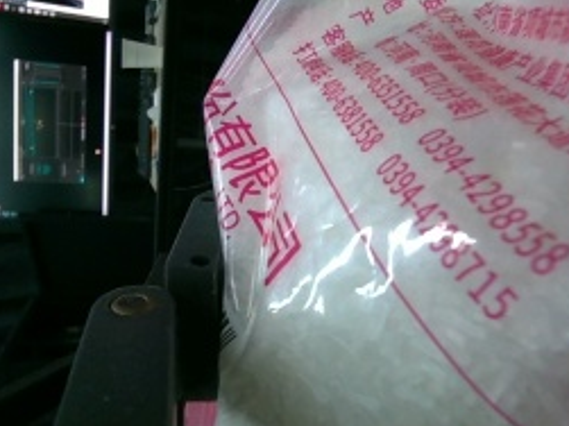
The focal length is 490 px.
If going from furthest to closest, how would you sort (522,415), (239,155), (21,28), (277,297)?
(21,28)
(239,155)
(277,297)
(522,415)

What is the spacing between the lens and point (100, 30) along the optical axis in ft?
5.003

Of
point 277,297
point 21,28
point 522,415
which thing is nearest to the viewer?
point 522,415

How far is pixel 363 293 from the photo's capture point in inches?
3.16

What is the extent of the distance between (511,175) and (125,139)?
5.349ft

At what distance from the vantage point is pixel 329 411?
0.252 ft

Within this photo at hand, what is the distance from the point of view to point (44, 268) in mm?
1725

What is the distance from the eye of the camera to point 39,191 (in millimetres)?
1577

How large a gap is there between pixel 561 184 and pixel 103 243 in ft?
5.614

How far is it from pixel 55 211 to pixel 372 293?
170.1 cm

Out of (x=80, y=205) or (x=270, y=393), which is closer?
(x=270, y=393)

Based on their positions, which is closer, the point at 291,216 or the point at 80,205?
the point at 291,216

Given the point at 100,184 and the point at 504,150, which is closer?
the point at 504,150

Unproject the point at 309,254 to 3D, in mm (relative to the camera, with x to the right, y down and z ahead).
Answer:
(5, 8, 89)

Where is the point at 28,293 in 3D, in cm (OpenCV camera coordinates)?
(-107.0, 33.7, 204.0)

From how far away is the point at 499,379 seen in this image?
6.7 centimetres

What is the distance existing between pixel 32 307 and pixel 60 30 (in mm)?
976

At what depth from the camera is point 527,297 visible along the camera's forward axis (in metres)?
0.069

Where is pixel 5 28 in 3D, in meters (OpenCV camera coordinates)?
(-0.827, -0.548, 1.470)

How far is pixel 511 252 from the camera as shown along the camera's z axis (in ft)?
0.238

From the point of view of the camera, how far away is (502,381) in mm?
67

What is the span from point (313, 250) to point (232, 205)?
29 millimetres
